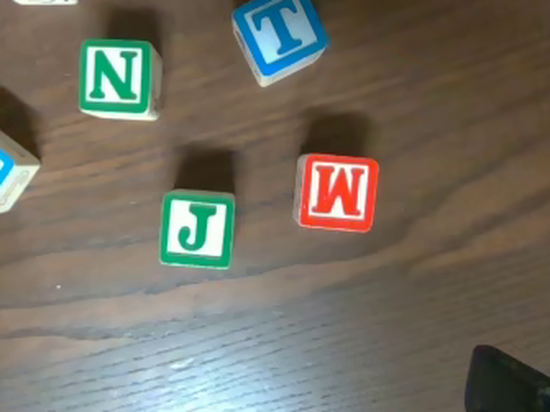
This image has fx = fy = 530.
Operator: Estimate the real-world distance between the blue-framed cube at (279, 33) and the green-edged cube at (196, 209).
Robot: Around 7.9 cm
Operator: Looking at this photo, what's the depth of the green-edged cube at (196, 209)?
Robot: Around 22.2 cm
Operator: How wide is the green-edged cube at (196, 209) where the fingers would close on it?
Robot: Around 3.0 cm
